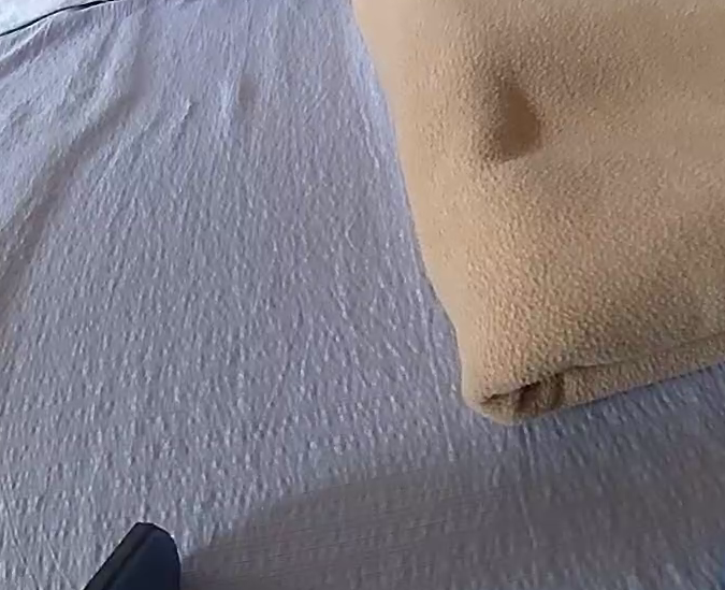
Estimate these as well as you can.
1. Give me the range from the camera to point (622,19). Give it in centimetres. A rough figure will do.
15 centimetres
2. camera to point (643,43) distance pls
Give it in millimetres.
146 millimetres
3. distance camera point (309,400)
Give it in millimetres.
138 millimetres
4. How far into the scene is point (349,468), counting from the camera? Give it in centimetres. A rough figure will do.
13 centimetres
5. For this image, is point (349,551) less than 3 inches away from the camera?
No
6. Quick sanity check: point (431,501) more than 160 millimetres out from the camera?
No
